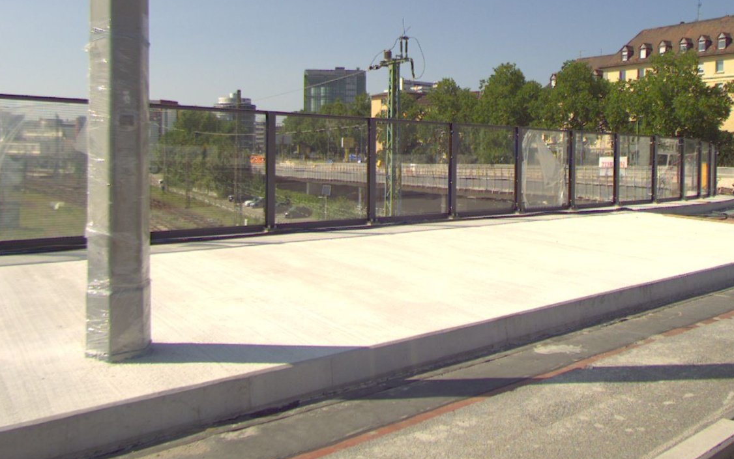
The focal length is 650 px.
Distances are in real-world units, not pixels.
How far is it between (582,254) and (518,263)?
1.23 metres

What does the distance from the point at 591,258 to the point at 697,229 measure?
4362mm

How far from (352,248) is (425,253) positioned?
100cm

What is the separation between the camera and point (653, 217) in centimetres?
1333

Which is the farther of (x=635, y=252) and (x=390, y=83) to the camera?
(x=390, y=83)

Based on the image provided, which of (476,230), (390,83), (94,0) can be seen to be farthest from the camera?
(390,83)

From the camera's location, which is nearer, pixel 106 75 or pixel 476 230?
pixel 106 75

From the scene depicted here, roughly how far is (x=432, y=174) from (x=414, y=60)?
43.3 m

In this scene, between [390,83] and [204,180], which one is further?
[390,83]

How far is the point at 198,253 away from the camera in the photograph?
8.18 m

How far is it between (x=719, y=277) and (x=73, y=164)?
855 cm

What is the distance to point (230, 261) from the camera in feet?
25.0

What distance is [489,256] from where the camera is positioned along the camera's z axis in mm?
8393

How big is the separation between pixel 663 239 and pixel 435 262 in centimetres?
455

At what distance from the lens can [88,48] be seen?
4230mm

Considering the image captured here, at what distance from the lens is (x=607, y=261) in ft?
27.2

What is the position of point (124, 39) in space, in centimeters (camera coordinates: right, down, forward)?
(-158, -120, 423)

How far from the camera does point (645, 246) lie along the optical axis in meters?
9.44

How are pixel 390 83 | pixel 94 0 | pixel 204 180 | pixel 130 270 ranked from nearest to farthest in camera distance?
pixel 94 0 → pixel 130 270 → pixel 204 180 → pixel 390 83

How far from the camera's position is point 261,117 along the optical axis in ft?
32.5

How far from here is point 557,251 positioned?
8791 mm

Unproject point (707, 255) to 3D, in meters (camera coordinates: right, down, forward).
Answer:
(4.75, 0.36, 8.83)

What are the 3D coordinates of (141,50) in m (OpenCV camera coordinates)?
(-1.50, -1.15, 4.32)
